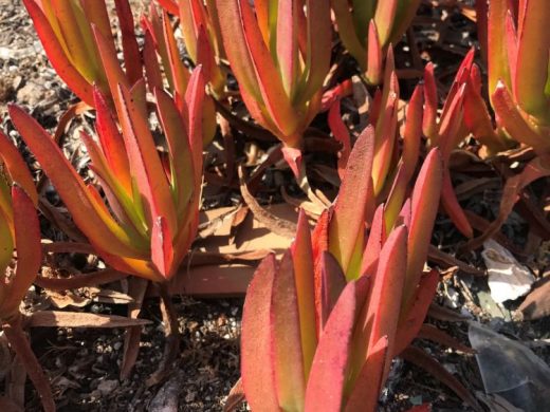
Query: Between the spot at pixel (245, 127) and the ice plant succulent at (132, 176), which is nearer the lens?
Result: ice plant succulent at (132, 176)
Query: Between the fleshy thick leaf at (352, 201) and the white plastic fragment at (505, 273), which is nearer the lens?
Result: fleshy thick leaf
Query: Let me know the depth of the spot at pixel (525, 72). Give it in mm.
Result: 632
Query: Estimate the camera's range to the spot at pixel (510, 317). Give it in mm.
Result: 693
